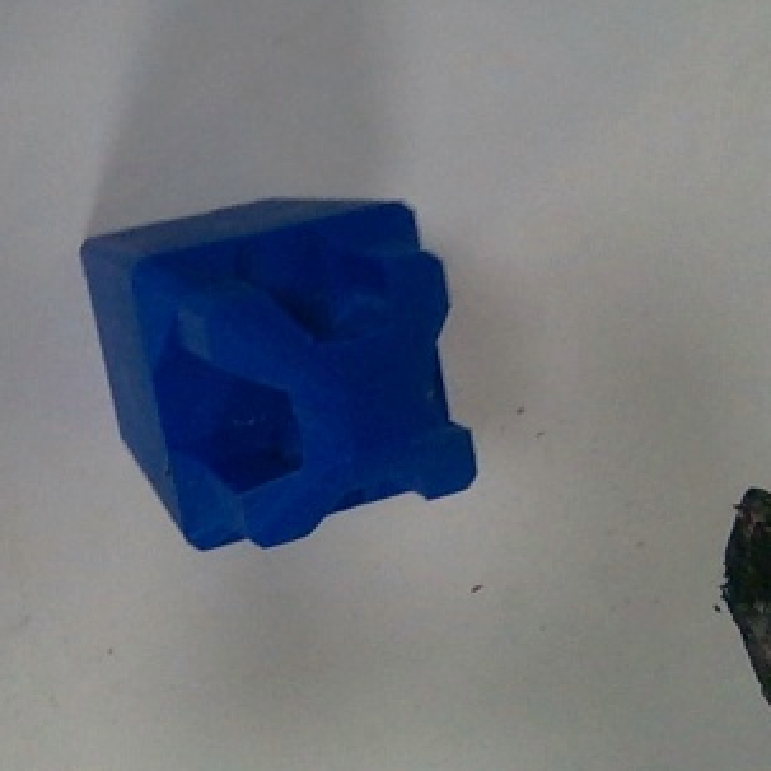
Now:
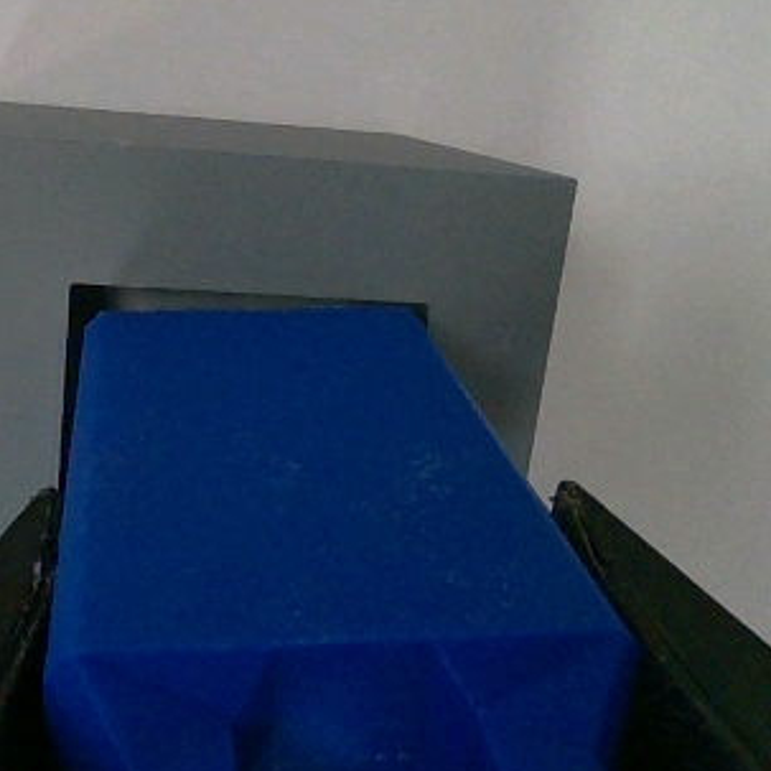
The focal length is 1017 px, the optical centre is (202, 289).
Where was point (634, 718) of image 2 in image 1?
on the gripper
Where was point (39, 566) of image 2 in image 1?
on the gripper
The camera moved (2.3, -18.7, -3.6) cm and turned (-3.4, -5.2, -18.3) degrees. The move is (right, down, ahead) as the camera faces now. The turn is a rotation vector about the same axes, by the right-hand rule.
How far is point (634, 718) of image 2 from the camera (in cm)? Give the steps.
In image 1: it moves with the camera, so can't triangulate
Depth by eye ~ 7.6 cm
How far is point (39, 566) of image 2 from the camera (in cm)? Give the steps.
In image 1: it moves with the camera, so can't triangulate
Depth by eye ~ 8.0 cm
